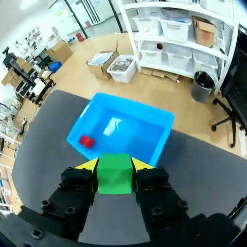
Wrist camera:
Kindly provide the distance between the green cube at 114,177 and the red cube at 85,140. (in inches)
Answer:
8.6 inches
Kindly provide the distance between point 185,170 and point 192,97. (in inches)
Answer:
45.7 inches
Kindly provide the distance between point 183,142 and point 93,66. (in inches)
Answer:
60.1 inches
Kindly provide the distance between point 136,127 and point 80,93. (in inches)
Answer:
60.9 inches
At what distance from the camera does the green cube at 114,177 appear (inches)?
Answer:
3.7 inches
